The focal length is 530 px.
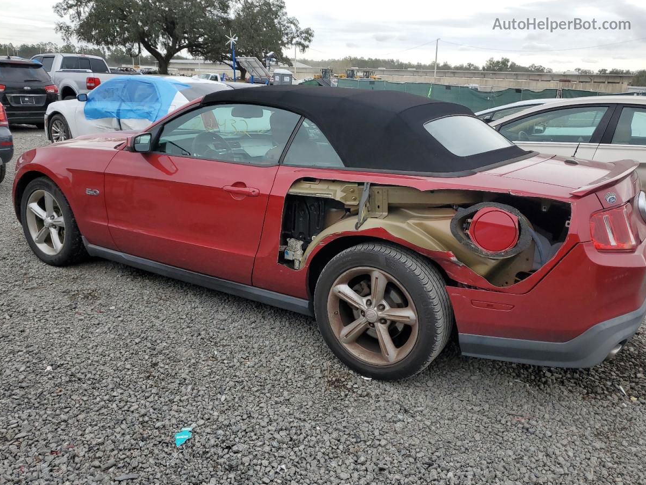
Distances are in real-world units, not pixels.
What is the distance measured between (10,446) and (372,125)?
238 cm

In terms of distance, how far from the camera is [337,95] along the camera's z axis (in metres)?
3.23

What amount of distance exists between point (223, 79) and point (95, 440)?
2888 centimetres

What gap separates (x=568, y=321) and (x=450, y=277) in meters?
0.57

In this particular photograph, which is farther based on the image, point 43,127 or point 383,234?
point 43,127

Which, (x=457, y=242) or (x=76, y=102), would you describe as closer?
(x=457, y=242)

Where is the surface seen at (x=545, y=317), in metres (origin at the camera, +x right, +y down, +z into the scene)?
(1.05, 0.35, 2.49)

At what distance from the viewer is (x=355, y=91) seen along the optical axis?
3416 mm

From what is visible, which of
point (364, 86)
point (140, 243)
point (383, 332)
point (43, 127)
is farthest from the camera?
point (364, 86)

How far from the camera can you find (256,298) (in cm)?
342

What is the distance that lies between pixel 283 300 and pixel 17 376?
60.4 inches

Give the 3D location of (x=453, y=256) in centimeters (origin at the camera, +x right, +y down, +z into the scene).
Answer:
(64, 7, 260)

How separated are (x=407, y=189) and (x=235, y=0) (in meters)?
43.1

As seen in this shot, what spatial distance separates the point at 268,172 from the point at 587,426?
221 cm

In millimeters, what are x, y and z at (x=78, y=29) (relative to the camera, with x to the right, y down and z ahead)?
(-17731, -15440, 38112)

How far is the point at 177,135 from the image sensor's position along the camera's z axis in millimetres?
3776

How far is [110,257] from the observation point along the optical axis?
418cm

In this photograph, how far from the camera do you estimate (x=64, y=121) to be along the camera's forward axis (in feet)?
32.3

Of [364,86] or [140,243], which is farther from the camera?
[364,86]

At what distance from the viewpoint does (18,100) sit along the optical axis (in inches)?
494

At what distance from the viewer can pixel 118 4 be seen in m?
36.6

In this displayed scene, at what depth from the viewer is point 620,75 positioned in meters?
55.4

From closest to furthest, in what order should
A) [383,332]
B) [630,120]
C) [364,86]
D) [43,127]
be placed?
[383,332] < [630,120] < [43,127] < [364,86]
